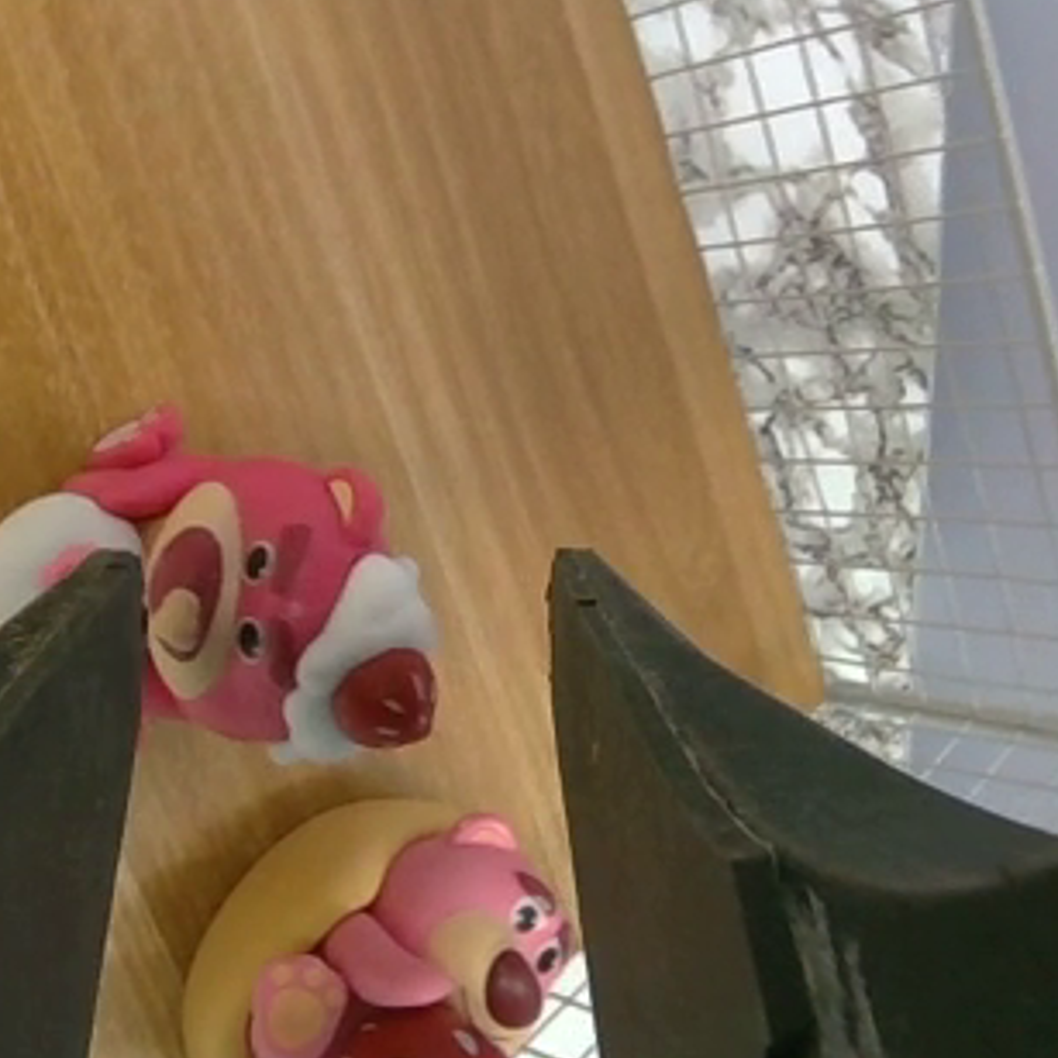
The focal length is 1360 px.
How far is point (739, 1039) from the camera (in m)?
0.068
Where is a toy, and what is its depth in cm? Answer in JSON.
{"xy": [287, 625], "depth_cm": 16.4}
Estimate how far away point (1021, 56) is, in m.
0.416
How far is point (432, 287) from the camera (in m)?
0.250
